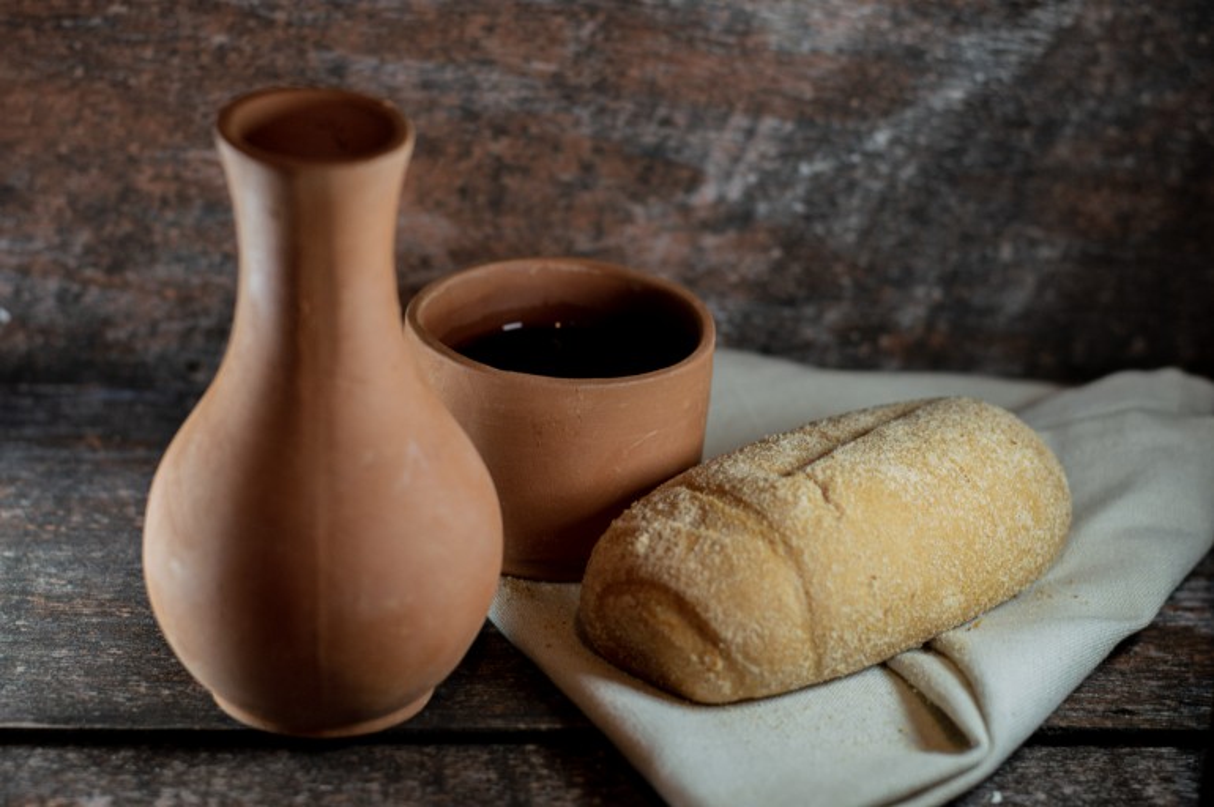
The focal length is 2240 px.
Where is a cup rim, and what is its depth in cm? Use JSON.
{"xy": [562, 264], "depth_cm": 81.6}
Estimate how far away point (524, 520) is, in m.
0.765
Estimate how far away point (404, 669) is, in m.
0.674
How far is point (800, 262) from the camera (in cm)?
94.9
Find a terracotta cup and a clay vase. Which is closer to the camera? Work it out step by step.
Terracotta cup: at (569, 404), depth ≈ 74.4 cm
Clay vase: at (319, 448), depth ≈ 64.6 cm
Comparison: 64.6 < 74.4
Answer: clay vase
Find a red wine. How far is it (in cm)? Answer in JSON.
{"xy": [584, 345], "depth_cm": 80.3}
